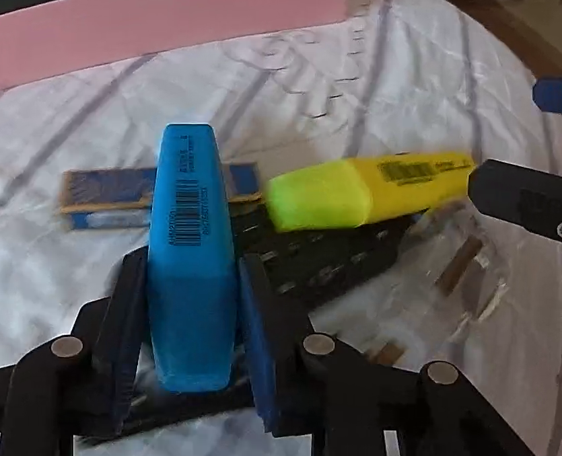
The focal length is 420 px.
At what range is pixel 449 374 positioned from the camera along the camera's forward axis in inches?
3.04

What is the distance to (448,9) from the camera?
0.998 feet

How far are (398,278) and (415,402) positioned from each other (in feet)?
0.268

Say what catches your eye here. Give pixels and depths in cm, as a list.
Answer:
- blue highlighter (190, 230): 12.2 cm
- flat blue-and-yellow packet (103, 193): 14.2 cm
- yellow highlighter (366, 189): 14.2 cm

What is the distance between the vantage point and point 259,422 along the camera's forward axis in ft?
0.390

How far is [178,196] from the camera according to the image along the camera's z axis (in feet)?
0.432

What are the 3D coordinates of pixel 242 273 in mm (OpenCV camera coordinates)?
(-10, 12, 114)

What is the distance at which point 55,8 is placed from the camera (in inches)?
6.44

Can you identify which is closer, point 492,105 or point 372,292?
point 372,292

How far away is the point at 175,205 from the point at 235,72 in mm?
115

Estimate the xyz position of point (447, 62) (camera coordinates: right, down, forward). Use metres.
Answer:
(0.118, -0.104, 0.250)

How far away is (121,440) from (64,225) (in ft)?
0.278

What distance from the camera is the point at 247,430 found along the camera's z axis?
117mm

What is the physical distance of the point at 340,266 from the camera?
0.470ft

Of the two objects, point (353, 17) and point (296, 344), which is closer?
point (296, 344)

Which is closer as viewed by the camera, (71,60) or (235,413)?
(235,413)

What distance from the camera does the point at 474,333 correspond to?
0.480ft

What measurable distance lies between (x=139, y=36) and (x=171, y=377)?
182 mm
